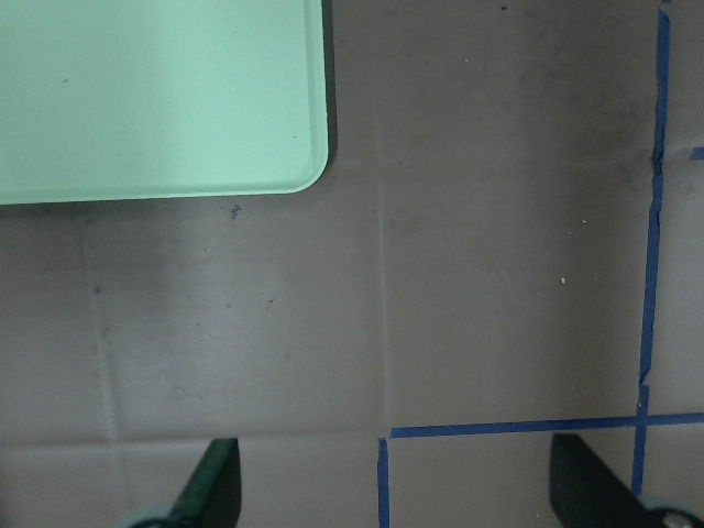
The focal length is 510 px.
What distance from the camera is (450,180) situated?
42.7 centimetres

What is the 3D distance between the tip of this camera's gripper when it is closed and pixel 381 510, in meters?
0.372

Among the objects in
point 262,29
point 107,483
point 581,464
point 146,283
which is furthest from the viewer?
point 107,483

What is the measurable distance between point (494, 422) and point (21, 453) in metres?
0.438

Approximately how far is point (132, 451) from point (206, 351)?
122mm

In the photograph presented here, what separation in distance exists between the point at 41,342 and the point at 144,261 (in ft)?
0.398

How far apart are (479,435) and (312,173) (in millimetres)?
282

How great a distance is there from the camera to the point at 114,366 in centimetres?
45.4

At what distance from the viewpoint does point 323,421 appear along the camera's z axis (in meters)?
0.468

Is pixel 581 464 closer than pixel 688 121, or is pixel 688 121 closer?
pixel 581 464

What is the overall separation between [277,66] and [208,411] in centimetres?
30.6

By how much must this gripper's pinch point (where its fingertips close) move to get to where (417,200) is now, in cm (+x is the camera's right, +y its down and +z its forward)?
(4.2, -11.2, 26.9)

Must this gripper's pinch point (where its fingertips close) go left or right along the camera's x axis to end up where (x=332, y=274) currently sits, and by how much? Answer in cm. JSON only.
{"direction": "left", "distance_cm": 3.0}

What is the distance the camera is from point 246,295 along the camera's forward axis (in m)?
0.443

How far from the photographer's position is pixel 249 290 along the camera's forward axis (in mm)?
442

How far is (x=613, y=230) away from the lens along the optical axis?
0.437 metres

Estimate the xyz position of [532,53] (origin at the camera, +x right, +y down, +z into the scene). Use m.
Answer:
(0.143, -0.170, 0.407)

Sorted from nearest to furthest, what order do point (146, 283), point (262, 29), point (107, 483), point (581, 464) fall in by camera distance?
point (581, 464), point (262, 29), point (146, 283), point (107, 483)

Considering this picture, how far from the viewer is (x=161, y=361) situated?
45.4 centimetres

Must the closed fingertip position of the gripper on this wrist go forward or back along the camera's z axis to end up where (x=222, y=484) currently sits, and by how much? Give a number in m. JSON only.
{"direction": "back", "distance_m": 0.032}

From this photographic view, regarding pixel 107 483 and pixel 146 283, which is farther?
pixel 107 483

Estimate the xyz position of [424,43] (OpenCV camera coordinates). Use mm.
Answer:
(56, -176, 405)

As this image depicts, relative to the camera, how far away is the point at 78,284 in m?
0.438

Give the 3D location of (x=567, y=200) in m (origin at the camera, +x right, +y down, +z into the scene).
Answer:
(0.180, -0.055, 0.431)

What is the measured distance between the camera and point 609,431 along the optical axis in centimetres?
47.5

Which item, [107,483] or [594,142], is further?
[107,483]

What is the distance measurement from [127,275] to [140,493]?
8.26 inches
